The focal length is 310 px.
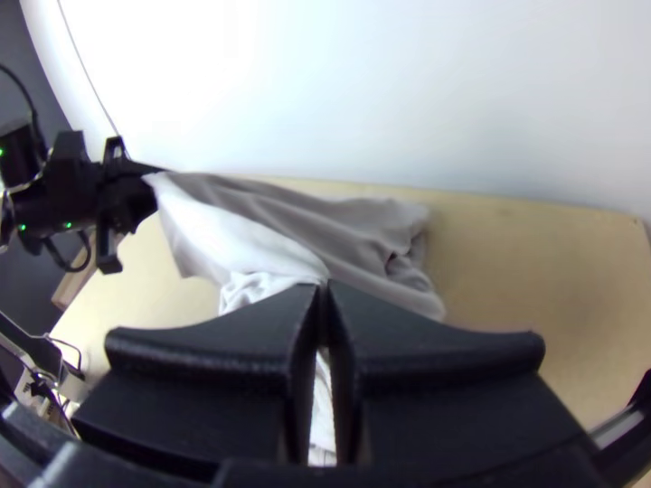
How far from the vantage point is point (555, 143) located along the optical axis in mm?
420

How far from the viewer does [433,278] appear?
0.45 metres

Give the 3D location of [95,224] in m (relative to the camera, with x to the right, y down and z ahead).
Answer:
(-0.216, -0.011, 0.234)

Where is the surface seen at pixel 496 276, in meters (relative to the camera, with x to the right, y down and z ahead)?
(0.256, 0.055, 0.416)

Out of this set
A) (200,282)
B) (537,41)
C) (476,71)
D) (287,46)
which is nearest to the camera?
(537,41)

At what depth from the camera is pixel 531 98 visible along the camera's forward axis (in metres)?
0.39

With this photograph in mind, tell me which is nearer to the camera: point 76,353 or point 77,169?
point 77,169

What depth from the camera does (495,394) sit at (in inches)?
1.50

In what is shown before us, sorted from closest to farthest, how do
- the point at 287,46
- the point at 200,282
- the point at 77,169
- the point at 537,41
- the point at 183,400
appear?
the point at 183,400 < the point at 77,169 < the point at 537,41 < the point at 287,46 < the point at 200,282

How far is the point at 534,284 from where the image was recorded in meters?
0.38

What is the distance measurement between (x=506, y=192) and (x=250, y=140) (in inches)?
23.51

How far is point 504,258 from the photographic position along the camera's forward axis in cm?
43.1

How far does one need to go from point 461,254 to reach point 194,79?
0.70m

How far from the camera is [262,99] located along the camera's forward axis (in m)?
0.61

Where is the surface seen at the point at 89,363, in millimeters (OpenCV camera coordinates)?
(-490, 272, 478)

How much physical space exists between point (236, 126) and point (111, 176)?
1.684ft

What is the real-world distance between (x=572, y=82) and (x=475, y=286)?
370 mm

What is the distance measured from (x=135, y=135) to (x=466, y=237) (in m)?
1.09

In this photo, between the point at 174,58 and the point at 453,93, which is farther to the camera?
the point at 174,58

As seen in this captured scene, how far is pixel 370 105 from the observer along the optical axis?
1.738 feet

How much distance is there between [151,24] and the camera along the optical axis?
0.54 meters

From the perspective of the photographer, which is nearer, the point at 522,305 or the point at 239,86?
the point at 522,305

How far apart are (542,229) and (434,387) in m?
0.53
